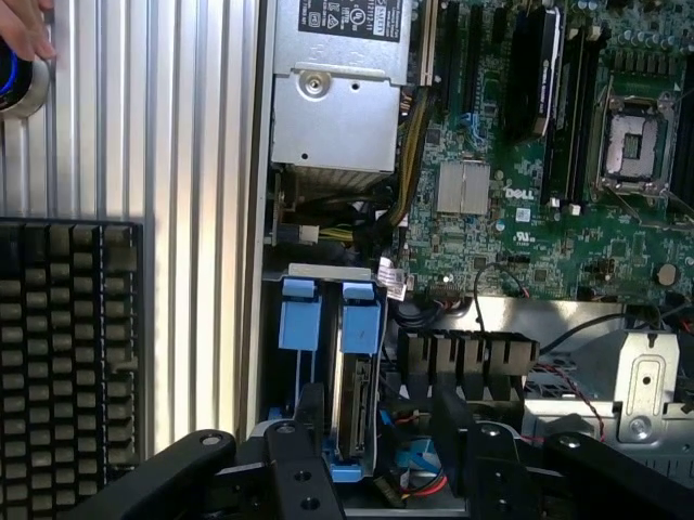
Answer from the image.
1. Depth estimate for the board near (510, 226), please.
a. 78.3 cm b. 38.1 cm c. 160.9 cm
b.
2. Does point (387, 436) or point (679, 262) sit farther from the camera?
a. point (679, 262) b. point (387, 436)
a.
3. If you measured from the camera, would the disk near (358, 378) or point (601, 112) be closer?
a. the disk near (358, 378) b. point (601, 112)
a.
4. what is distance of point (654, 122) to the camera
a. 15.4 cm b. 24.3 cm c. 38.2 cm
c.
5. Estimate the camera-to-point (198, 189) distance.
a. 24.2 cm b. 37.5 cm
b.
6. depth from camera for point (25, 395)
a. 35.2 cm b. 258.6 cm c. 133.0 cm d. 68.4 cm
a.
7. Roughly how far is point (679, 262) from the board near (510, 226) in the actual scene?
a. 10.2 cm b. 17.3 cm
b.
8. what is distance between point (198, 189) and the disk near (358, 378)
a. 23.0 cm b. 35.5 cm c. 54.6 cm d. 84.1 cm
a.
